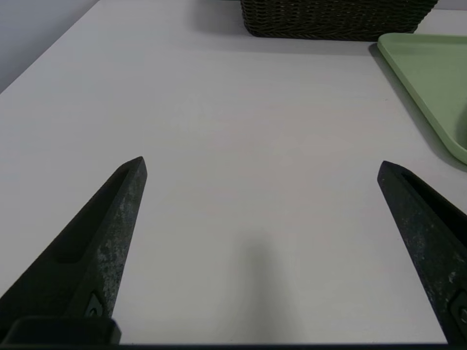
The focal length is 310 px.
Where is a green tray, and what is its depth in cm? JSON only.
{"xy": [448, 67], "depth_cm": 37.7}
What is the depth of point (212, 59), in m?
0.382
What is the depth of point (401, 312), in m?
0.170
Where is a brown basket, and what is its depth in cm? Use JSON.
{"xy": [338, 20], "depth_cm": 40.8}
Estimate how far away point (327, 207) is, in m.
0.221
